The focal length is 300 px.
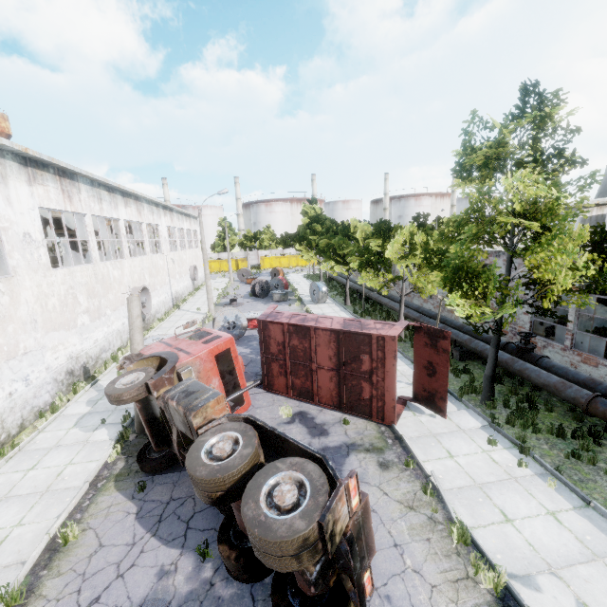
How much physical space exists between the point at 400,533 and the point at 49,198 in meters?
17.5

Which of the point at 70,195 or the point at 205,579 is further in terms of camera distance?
the point at 70,195

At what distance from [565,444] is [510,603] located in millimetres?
5538

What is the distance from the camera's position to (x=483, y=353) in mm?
12859

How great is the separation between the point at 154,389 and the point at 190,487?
9.02 ft

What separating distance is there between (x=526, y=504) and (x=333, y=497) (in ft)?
19.2

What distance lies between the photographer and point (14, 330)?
10.8 meters

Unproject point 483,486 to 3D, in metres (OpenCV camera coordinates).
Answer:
(4.44, 4.51, 7.50)

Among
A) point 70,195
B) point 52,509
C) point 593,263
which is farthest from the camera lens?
point 70,195

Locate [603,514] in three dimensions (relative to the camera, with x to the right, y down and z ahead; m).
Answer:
(6.48, 4.55, 6.55)

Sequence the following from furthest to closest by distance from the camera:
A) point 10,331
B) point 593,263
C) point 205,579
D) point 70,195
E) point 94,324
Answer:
point 94,324, point 70,195, point 10,331, point 593,263, point 205,579

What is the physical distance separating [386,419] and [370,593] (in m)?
5.09

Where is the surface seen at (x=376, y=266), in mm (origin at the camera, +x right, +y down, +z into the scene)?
(3997, -2064, 16719)

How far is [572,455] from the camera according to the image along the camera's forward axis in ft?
27.0

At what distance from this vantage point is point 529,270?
9.54m

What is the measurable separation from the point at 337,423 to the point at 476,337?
881cm

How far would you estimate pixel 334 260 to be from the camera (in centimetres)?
2456

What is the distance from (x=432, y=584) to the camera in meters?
5.47

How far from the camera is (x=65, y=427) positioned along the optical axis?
10.9 meters

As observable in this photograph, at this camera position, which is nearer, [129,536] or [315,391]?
[129,536]

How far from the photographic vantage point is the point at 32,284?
11836 millimetres

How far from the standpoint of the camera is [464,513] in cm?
680
